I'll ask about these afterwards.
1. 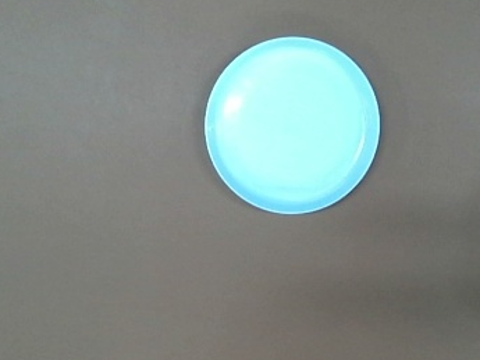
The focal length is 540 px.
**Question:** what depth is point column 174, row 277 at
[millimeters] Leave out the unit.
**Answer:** 618

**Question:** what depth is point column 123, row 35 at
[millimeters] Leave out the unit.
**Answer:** 603

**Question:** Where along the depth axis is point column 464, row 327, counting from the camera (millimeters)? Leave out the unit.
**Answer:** 600

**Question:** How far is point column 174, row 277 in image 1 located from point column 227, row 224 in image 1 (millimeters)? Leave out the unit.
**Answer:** 87

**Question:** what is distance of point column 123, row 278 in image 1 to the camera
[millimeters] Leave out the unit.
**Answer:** 622

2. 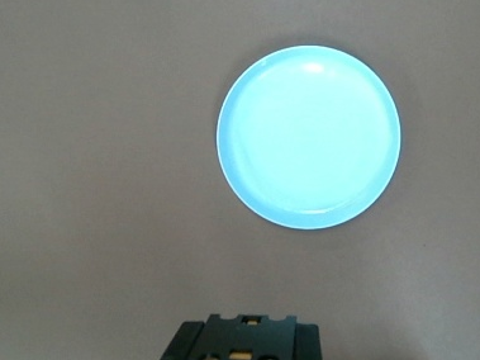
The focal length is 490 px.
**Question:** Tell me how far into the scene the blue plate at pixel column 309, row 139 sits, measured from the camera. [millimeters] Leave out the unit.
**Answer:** 508

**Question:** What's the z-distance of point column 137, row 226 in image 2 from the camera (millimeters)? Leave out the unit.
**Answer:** 552

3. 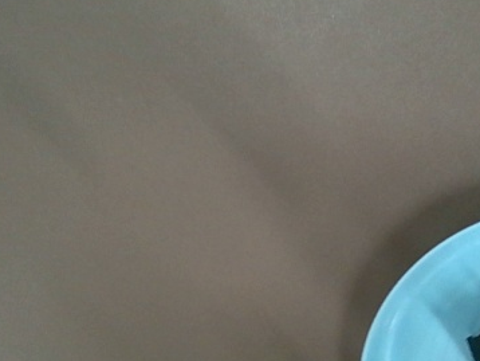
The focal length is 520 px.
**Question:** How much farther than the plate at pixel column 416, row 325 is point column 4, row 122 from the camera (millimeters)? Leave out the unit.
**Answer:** 49

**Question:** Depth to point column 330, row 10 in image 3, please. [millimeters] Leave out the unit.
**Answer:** 245

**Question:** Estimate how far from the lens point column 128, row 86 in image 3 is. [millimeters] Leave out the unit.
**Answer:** 276

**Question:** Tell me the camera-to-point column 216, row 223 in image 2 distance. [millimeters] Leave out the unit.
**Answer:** 540

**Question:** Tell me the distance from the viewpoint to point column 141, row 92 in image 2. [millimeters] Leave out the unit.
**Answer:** 527

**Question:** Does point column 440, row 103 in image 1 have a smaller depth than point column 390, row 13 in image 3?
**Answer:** No

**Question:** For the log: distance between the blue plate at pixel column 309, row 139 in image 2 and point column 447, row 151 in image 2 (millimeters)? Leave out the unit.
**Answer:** 145

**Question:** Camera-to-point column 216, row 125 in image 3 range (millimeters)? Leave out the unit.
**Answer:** 267

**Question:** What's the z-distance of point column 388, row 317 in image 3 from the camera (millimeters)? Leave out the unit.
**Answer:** 245

